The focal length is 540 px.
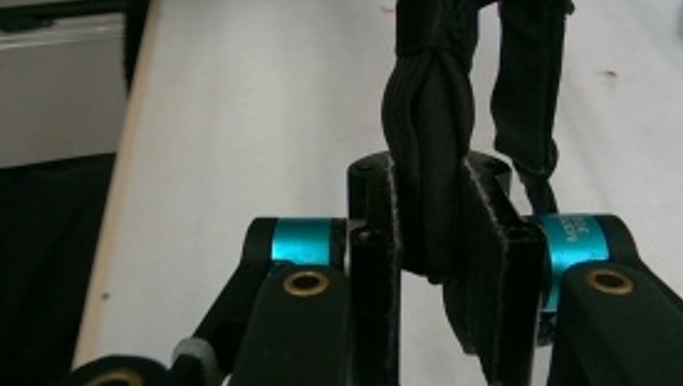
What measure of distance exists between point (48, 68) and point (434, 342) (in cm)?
135.4

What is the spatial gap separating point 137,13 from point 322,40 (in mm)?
152

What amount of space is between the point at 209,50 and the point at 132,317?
0.559 ft

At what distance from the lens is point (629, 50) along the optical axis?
0.964ft

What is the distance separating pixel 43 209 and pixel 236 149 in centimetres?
24.0

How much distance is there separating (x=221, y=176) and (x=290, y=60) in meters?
0.09

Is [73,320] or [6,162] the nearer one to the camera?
[73,320]

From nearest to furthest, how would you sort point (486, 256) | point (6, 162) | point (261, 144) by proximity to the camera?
point (486, 256) < point (261, 144) < point (6, 162)

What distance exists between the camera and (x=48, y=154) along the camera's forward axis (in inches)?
44.31

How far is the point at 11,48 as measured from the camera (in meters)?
1.35

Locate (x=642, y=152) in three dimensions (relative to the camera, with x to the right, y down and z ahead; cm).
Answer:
(14.6, -2.0, 25.3)

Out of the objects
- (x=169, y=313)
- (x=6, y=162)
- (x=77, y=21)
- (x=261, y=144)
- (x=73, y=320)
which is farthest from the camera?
(x=77, y=21)

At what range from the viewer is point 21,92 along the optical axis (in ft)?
4.10

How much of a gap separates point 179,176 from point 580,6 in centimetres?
25.6

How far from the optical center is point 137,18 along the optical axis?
1.268 ft

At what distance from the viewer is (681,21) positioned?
0.30 m

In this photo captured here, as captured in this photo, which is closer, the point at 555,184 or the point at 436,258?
the point at 436,258

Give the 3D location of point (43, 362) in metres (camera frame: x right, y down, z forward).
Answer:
(-0.197, 0.112, 0.368)

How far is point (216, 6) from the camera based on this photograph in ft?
1.16

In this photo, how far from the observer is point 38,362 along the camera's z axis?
36.7 centimetres

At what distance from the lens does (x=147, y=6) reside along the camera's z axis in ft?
1.26

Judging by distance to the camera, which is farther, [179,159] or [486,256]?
[179,159]

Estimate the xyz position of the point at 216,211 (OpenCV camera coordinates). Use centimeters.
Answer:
(-5.9, 0.9, 25.8)
